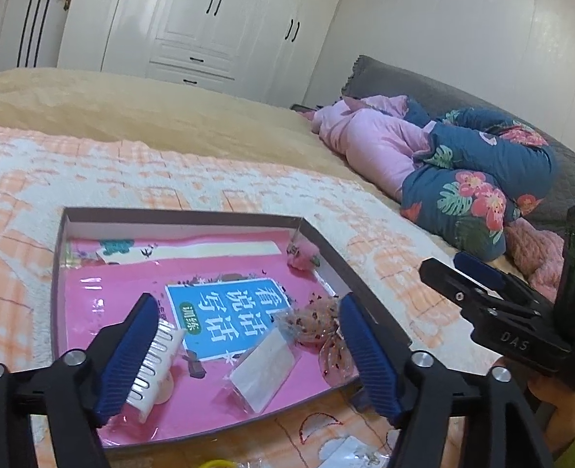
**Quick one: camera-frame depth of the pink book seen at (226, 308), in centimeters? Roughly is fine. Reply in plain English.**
Along the camera's viewing axis, the pink book seen at (226, 308) is 27 cm out.

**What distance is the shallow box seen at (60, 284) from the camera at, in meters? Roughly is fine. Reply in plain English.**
The range from the camera to the shallow box seen at (60, 284) is 0.19 m.

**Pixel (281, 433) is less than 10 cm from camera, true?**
No

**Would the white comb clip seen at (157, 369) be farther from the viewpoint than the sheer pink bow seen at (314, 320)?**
No

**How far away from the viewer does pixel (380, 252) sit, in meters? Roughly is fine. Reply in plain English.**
From the lens, pixel (380, 252) is about 0.50 m away.

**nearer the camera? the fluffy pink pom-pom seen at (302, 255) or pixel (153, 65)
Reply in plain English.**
Measured from the camera, the closer of the fluffy pink pom-pom seen at (302, 255) and pixel (153, 65) is the fluffy pink pom-pom seen at (302, 255).

